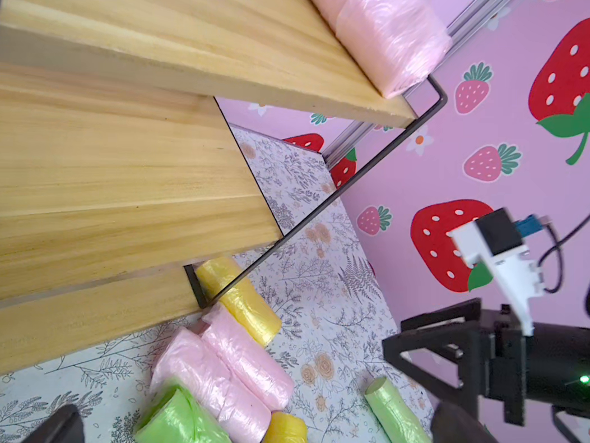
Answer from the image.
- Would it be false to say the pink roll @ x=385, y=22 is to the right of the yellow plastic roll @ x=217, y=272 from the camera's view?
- No.
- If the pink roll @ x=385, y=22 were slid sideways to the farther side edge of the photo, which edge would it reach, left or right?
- Left.
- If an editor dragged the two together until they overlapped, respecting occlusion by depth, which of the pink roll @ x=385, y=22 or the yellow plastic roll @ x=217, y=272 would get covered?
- The yellow plastic roll.
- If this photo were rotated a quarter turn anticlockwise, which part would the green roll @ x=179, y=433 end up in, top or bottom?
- Bottom.
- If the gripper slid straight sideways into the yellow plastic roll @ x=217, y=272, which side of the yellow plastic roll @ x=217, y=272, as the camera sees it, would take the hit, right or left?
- Right.
